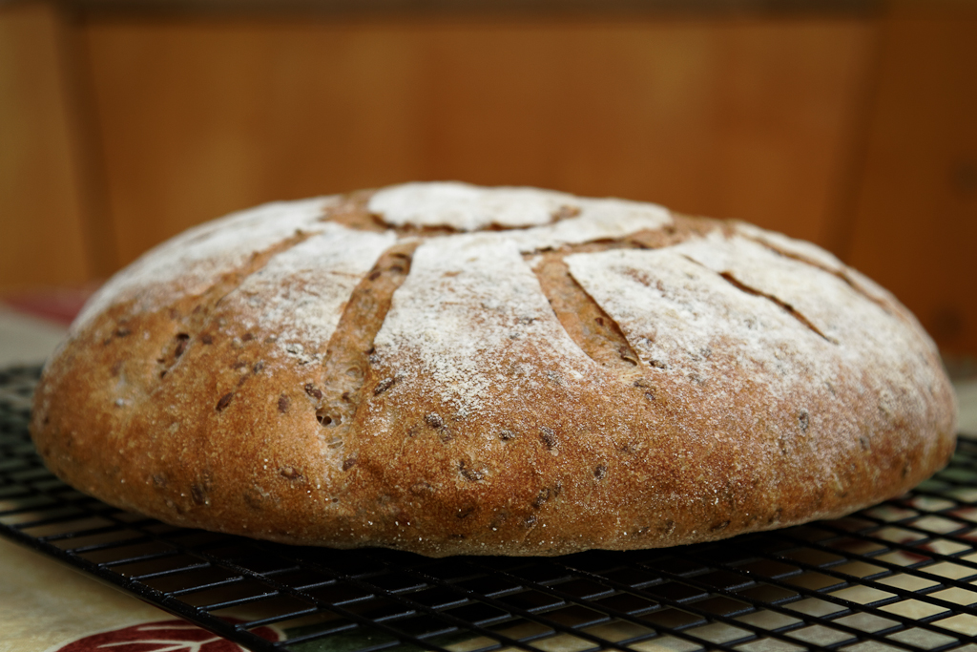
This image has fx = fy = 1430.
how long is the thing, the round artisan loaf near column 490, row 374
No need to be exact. 245 mm.
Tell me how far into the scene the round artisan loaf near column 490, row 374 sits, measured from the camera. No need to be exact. 378 mm.
